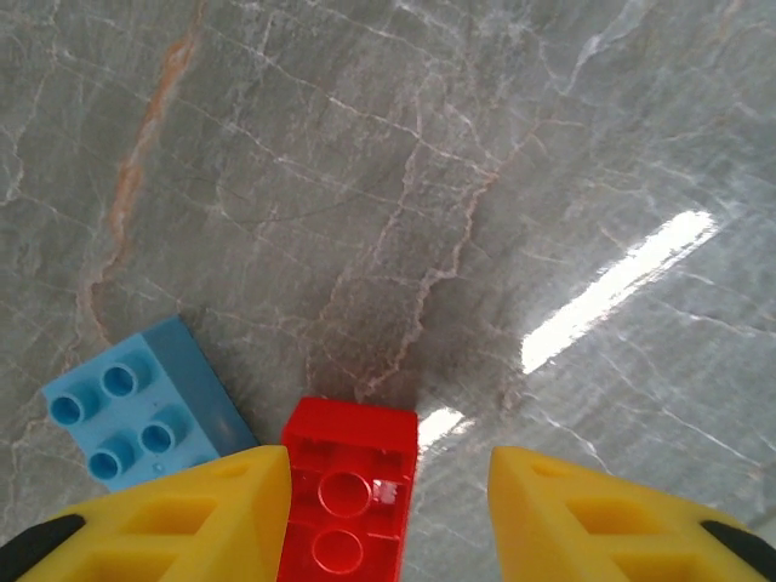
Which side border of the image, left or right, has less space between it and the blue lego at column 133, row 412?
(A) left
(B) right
(A) left
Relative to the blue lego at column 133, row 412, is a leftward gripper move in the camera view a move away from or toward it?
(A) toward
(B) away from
(A) toward
